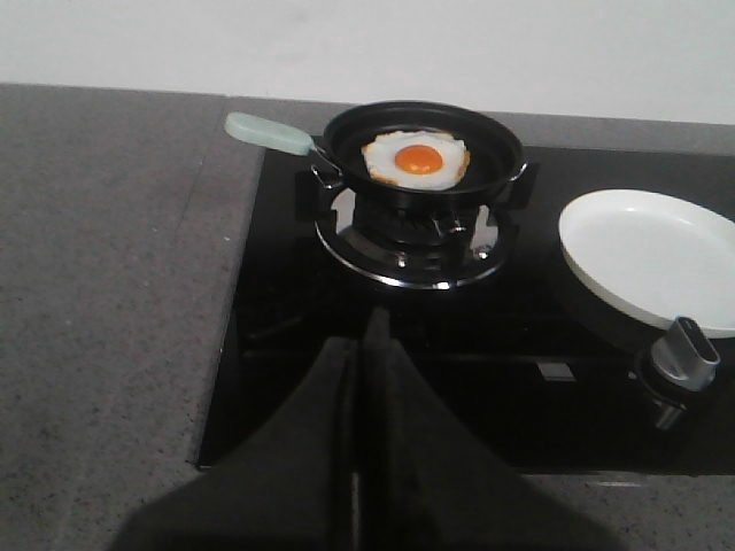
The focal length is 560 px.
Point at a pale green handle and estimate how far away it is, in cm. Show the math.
Position in the image: (267, 134)
Opposite edges: (225, 123), (315, 146)
Apparent size = √((315 - 225)² + (146 - 123)²) = 93 px
Physical size ≈ 6.7 cm
Depth = focal length × physical size / apparent size = 560 × 6.7 / 93 = 40.3 cm
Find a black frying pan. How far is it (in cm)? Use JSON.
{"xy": [492, 154], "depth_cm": 49.4}
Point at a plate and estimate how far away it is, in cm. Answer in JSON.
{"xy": [651, 256], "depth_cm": 50.1}
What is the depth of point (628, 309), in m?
0.429
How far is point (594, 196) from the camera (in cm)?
54.1
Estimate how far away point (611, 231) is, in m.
0.525
